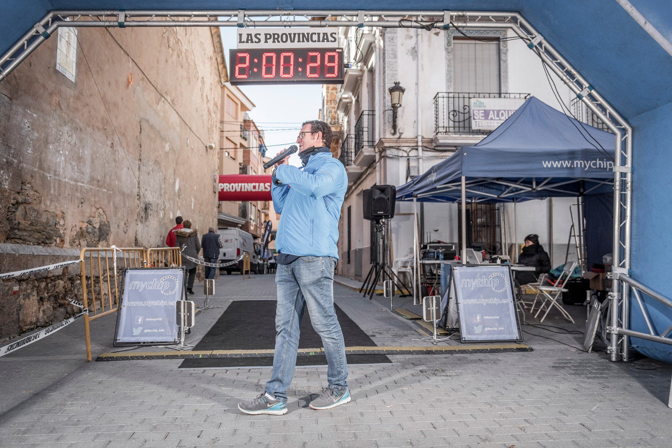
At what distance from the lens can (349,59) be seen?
20.5 metres

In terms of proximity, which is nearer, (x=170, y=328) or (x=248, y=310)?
(x=170, y=328)

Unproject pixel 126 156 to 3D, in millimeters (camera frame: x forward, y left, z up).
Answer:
(10234, 4271, 1387)

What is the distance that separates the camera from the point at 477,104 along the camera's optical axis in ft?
45.2

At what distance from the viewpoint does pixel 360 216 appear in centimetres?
1912

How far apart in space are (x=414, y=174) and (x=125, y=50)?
770 centimetres

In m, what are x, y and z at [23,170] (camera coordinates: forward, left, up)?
(6.30, 3.92, 0.67)

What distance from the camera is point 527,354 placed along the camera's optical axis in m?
5.27

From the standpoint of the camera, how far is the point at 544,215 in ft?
45.8

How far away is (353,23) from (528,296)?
339 inches

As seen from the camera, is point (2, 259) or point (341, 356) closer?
point (341, 356)

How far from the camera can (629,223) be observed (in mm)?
5094

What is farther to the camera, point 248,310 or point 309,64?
point 248,310

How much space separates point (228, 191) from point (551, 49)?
22729mm

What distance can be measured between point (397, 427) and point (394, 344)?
262 cm

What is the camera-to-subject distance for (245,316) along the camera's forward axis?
26.1 ft

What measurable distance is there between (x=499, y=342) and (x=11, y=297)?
18.6 ft

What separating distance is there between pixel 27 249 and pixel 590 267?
31.7 feet

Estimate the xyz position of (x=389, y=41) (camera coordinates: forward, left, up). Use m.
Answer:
(14.03, -1.51, 5.11)

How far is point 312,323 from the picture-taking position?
344cm

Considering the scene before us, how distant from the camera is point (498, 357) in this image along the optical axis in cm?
514

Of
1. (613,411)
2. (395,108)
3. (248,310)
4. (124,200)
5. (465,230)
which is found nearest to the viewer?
(613,411)

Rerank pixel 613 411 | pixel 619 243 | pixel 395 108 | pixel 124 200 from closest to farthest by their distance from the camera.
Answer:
1. pixel 613 411
2. pixel 619 243
3. pixel 124 200
4. pixel 395 108
